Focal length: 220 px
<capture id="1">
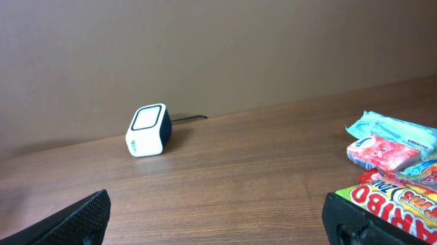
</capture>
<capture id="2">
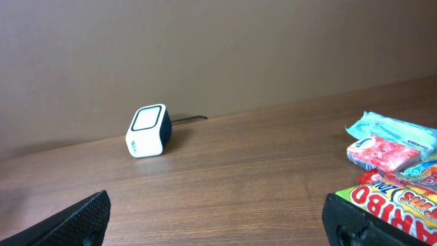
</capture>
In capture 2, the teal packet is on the right.
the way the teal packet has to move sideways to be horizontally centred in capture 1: left.
